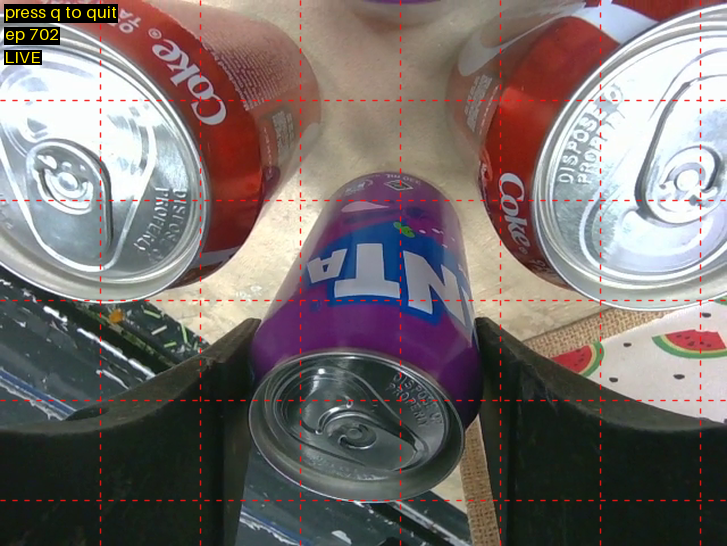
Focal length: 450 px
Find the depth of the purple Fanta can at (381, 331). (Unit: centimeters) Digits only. 10.0
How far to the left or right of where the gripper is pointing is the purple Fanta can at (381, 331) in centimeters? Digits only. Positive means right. +0.3
